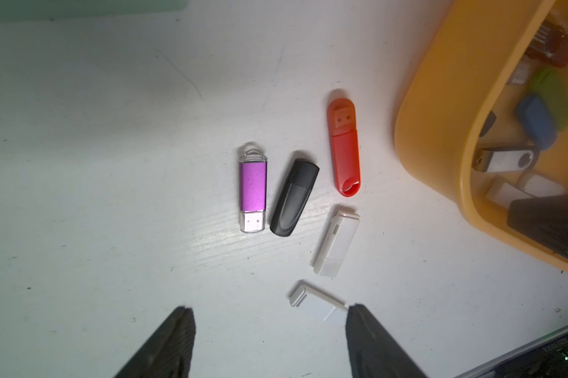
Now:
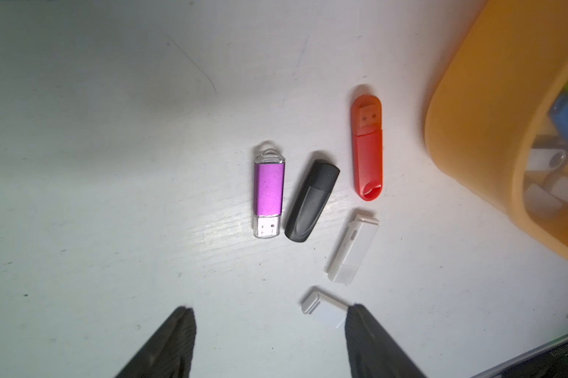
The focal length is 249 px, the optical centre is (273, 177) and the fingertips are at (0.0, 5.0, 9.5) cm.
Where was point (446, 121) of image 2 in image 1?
[411, 122]
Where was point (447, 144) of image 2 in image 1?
[412, 144]
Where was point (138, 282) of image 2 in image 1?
[133, 275]
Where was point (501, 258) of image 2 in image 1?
[483, 253]
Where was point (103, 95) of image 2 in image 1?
[98, 103]
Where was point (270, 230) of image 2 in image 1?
[256, 225]
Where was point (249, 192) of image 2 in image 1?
[235, 189]
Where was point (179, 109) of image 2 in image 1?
[167, 114]
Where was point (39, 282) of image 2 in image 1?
[41, 275]
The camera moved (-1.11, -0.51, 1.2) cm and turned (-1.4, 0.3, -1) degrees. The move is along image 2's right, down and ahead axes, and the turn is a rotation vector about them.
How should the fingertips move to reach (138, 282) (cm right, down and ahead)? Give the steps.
Same point in image 1: (133, 275)
Lens distortion: small
Without the rotation = (133, 275) rotated by (1.4, -0.3, 1) degrees = (131, 266)
Disparity in y = 266 − 282 = -16 px
Pixels from centre = 266 − 177 = 89 px
Depth = (focal length × move down − pixels from centre × move ahead) ÷ disparity = (249 × (-0.51) − 89 × 1.2) ÷ (-16) = (-126.99 − 106.8) ÷ (-16) = -233.79 ÷ (-16) = 14.6 cm
Right of the camera ≈ -7.9 cm
Down from the camera ≈ 5.8 cm
From the fingertips = (right, down, depth) − fingertips = (-7.9, 5.8, 14.6) − (0.0, 5.0, 9.5) = (-7.9, 0.8, 5.1) cm
Would the fingertips close on that exact spot? no
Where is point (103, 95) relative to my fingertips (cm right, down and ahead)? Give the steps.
Same point in image 1: (98, 103)
Lens distortion: small
Without the rotation = (98, 103) rotated by (1.4, -0.3, 1) degrees = (96, 93)
Disparity in x = 96 − 103 = -7 px, too small to triangulate
Estimated depth ≈ 11.3 cm
Right of the camera ≈ -7.8 cm
Down from the camera ≈ -3.5 cm
From the fingertips = (right, down, depth) − fingertips = (-7.8, -3.5, 11.3) − (0.0, 5.0, 9.5) = (-7.8, -8.5, 1.8) cm
Would the fingertips close on that exact spot? no
